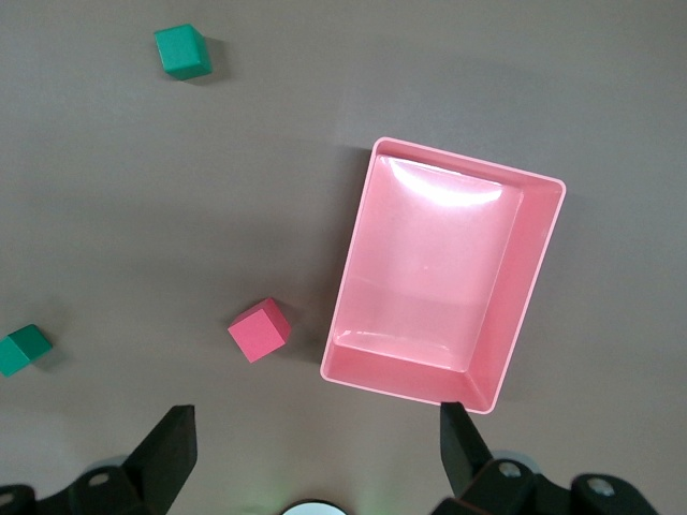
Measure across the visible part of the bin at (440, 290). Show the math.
Physical span ≈ 25.5 cm
Edges: (346, 256), (529, 300)
Apparent span = √((529 − 346)² + (300 − 256)²) = 188 px
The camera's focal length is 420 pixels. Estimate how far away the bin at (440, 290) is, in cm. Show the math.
Depth = focal length × physical span / apparent span = 420 × 25.5 / 188 = 57.0 cm
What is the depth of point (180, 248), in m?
0.621
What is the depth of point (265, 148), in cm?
59.0
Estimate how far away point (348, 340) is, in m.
0.643
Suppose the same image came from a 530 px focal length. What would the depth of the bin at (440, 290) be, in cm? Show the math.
Depth = focal length × physical span / apparent span = 530 × 25.5 / 188 = 71.9 cm
